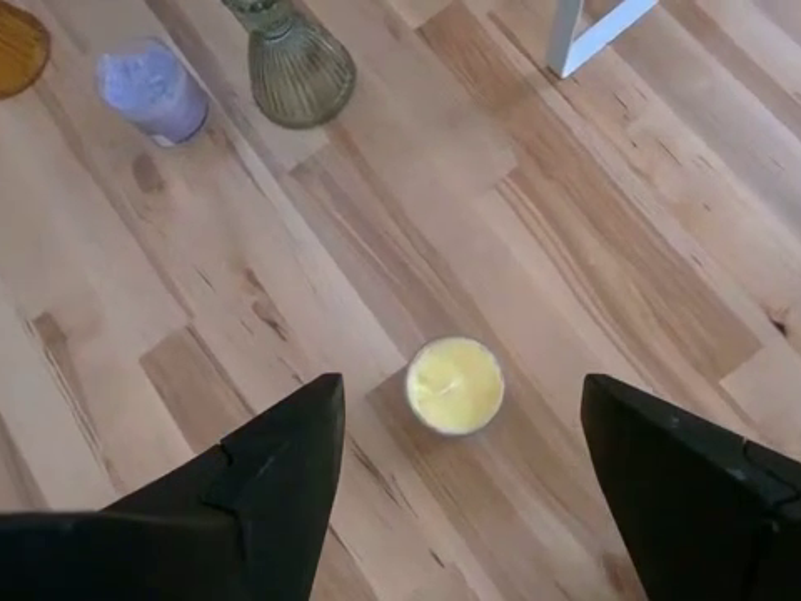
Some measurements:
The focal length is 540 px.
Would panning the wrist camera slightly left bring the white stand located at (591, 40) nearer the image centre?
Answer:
no
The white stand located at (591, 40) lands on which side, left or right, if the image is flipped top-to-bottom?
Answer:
right
